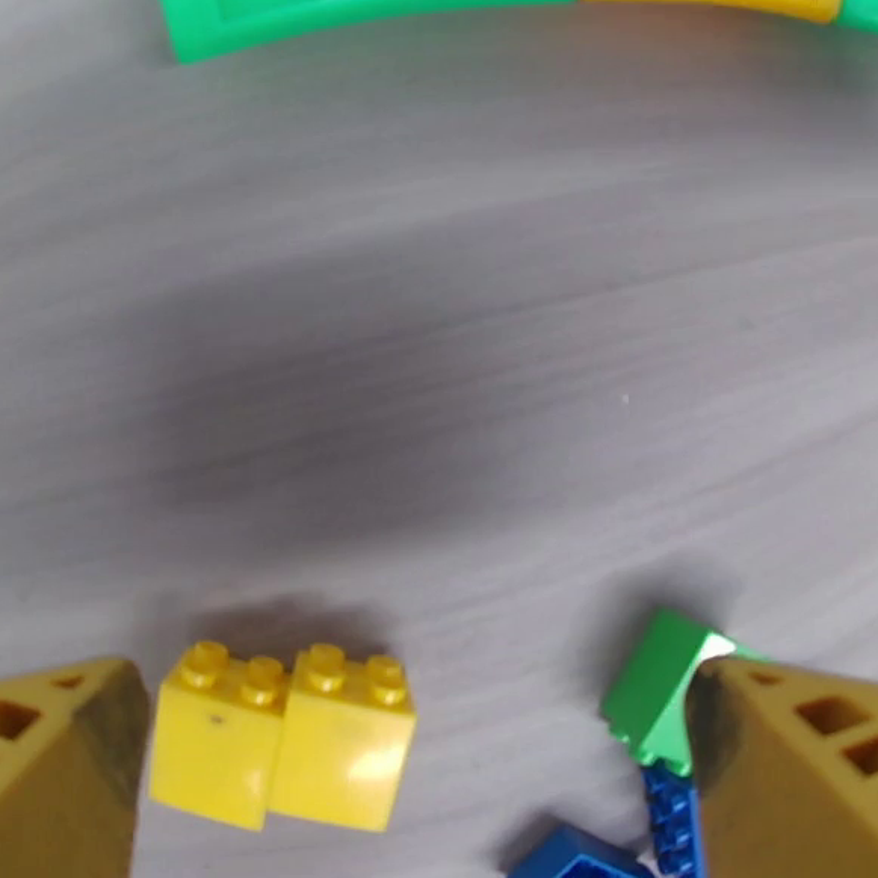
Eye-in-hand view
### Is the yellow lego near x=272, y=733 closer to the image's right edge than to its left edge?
No

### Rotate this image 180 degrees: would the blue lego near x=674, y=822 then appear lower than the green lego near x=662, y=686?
No

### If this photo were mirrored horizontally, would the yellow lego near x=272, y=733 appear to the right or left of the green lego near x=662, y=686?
Right

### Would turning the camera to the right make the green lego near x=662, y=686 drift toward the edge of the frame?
No

